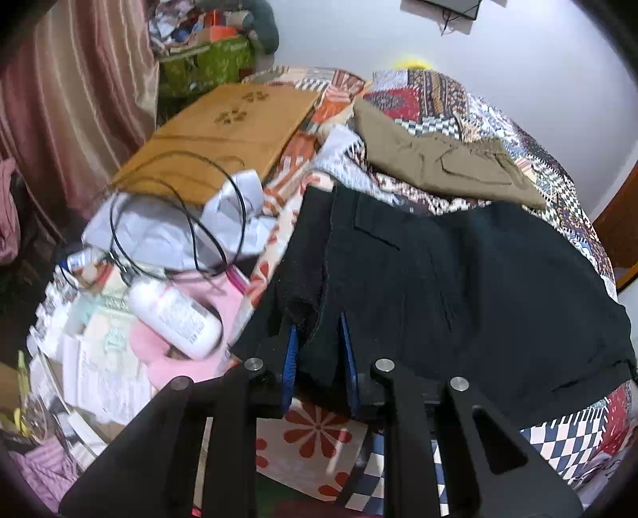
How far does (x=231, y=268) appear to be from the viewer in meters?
0.324

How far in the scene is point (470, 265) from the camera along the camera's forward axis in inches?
7.12

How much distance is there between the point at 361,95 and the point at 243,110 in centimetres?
36.0

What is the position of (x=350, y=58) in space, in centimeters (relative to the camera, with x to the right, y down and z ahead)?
(18.5, -121.3, 112.3)

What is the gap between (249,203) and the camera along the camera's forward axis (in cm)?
34.5

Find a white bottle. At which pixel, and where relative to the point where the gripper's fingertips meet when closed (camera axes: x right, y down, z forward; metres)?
(176, 319), offset (-0.181, 0.043, 0.135)

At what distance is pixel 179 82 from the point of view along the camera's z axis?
96.8 cm

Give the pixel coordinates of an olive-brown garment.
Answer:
(443, 159)

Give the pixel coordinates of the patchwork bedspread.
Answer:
[566,434]

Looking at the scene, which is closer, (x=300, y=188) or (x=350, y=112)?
(x=300, y=188)

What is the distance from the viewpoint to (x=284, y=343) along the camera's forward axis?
9.0 cm

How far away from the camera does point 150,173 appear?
0.364 metres

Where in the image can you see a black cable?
(192,230)

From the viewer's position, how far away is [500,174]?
30.0 centimetres

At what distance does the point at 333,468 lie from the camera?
0.102m

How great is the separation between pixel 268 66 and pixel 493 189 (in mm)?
1632

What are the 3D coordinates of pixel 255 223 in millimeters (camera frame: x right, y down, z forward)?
(-96, -50, 355)

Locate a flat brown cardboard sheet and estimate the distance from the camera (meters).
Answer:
(223,132), 0.440 meters

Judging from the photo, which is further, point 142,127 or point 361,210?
point 142,127

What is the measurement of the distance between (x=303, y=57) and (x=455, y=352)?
1691 millimetres

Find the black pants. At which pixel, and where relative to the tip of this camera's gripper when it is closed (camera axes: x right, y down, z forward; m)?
(459,287), offset (0.109, -0.011, 0.039)

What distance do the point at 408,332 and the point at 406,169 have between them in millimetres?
238

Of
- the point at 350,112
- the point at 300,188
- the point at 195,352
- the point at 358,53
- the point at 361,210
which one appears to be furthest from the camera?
the point at 358,53
